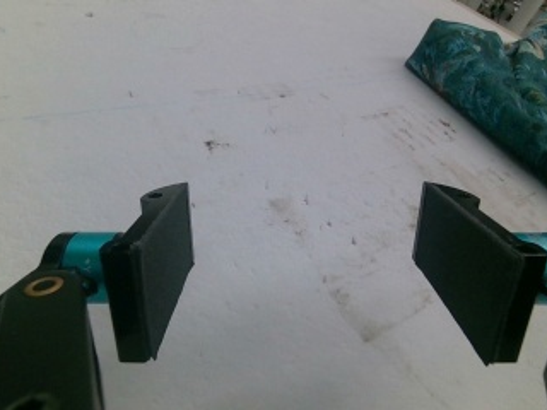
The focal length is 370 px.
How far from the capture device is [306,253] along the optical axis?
16.1 centimetres

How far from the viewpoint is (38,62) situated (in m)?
0.21

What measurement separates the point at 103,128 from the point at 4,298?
0.451 feet

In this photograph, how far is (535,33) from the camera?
14.74 inches

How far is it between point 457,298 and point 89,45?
248mm

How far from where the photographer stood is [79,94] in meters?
0.20

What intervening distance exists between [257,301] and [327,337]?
29mm

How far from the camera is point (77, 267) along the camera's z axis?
0.08 m

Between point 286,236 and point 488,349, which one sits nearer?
point 488,349

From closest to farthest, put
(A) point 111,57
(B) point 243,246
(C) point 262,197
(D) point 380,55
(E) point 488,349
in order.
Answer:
(E) point 488,349
(B) point 243,246
(C) point 262,197
(A) point 111,57
(D) point 380,55

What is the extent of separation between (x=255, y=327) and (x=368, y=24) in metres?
0.36

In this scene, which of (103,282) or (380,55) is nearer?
(103,282)

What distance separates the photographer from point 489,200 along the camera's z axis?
22.1 centimetres

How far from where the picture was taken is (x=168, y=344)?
122mm

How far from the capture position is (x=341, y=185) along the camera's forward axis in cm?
19.8

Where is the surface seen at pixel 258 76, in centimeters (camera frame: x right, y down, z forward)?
(-1.0, -8.9, 25.6)

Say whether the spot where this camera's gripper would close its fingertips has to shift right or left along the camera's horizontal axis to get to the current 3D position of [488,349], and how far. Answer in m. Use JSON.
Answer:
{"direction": "right", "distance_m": 0.036}

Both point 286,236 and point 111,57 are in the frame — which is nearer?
point 286,236

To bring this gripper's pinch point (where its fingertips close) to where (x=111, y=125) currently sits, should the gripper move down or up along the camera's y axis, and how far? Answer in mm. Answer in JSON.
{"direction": "up", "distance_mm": 48}

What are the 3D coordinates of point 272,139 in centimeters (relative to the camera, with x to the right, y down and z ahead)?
(-0.1, -3.7, 21.1)

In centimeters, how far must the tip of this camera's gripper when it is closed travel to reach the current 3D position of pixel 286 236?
5.2

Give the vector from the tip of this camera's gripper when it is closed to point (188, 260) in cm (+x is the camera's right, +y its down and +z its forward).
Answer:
(-3.3, 0.8, -0.7)

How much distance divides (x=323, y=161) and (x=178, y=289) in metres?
0.13

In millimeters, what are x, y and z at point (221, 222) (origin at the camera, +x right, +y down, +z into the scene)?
(-23, 8, 162)

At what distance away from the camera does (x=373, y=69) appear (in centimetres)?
30.8

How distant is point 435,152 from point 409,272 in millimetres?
108

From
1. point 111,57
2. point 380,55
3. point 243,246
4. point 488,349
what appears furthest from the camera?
point 380,55
